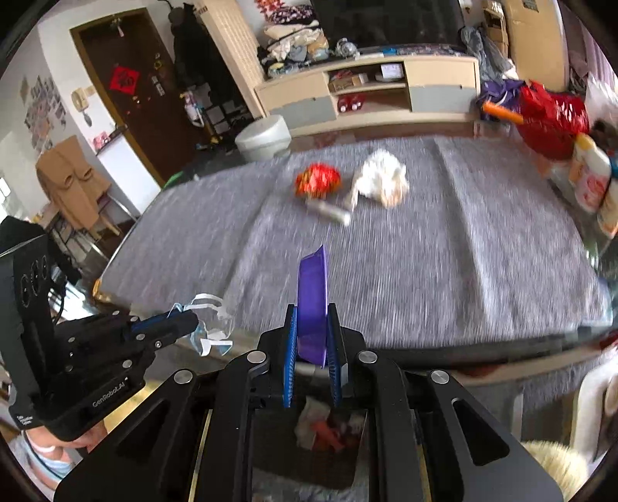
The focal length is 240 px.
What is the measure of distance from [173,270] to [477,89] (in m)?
1.747

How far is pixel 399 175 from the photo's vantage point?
308mm

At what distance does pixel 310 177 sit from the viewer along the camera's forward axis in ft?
1.129

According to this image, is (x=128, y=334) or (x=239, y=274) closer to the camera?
(x=128, y=334)

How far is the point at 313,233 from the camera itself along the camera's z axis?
0.329 metres

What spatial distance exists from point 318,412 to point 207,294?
377mm

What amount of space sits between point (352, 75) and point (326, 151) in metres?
1.263

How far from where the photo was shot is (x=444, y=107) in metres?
1.111

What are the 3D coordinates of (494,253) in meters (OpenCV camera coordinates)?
(0.218, -0.001, 0.216)

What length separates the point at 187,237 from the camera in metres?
0.437

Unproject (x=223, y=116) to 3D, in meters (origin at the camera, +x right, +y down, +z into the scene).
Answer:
(-0.817, -1.317, 1.896)

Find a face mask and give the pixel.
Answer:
(210, 328)

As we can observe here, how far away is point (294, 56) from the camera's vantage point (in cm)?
127.6

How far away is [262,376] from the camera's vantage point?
73 millimetres

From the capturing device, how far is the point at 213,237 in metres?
0.404

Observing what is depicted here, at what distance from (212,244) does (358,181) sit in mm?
263

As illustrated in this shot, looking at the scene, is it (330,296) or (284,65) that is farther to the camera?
(284,65)

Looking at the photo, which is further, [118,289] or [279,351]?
[118,289]
